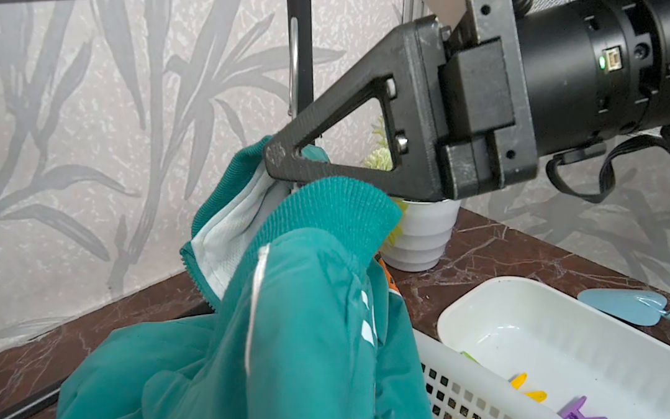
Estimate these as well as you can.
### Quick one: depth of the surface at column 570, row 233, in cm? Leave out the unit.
71.6

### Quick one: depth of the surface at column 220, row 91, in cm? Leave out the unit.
61.8

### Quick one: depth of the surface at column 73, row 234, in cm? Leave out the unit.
53.4

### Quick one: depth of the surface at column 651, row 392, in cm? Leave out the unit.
41.6

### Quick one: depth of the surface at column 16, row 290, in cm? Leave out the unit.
50.5

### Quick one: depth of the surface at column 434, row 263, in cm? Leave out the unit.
62.3

